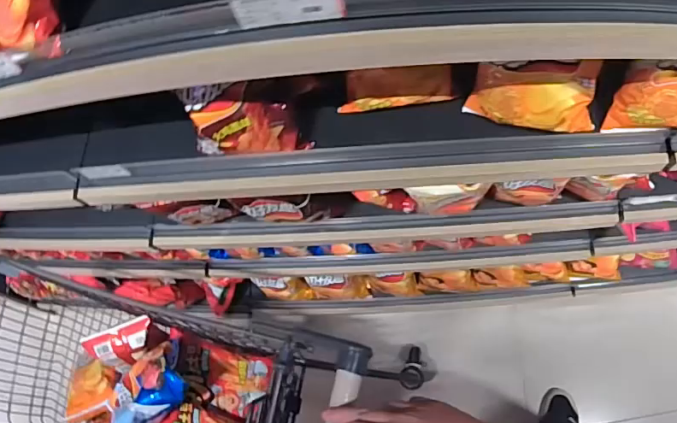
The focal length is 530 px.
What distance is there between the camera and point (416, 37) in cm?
41.7

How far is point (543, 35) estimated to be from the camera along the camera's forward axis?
0.396m

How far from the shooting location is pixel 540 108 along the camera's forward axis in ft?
1.912

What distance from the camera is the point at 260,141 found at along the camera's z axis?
656 millimetres

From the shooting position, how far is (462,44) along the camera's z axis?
41.3cm

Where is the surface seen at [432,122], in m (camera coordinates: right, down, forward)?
(0.122, -0.116, 0.673)

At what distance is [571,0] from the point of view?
39.2 centimetres

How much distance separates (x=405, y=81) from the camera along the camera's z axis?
0.641 metres

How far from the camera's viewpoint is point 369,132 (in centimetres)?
68.8

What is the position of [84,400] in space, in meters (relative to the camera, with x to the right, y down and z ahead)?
(-0.522, 0.359, 0.904)

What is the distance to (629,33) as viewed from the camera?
14.75 inches
